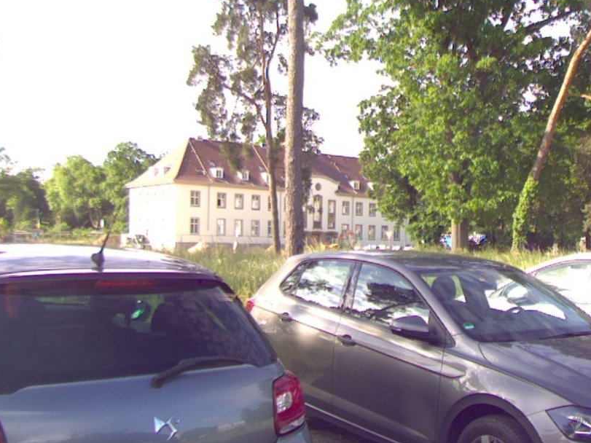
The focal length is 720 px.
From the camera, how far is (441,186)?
1689 inches

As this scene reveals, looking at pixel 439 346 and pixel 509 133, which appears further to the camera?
pixel 509 133

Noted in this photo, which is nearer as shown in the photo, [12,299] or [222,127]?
[12,299]

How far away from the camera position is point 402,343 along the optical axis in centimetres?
458

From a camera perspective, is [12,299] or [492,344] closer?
[12,299]

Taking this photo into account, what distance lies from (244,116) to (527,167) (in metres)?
22.3

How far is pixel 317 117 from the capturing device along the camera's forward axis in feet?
176

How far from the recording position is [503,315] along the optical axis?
518cm

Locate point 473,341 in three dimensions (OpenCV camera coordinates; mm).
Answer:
(1066, 687, 4206)

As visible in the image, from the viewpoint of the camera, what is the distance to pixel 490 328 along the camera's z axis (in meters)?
4.29

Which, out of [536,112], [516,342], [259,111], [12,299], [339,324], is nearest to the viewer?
[12,299]

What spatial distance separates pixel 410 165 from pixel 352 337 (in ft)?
128

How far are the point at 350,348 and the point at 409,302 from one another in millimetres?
1827

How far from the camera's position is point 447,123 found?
41549 mm

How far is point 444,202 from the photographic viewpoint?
45636 millimetres

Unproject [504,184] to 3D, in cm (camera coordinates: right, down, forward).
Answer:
(1248, -211, 4212)

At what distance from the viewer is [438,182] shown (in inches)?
1654

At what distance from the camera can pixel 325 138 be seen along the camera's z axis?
5411 centimetres

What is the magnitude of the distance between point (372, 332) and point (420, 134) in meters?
39.4

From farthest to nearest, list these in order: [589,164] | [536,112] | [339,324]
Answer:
[536,112] → [589,164] → [339,324]

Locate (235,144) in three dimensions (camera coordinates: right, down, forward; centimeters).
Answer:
(-427, -542, 5429)

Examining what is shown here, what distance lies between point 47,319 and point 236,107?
169 feet

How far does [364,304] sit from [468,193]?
38.0 m
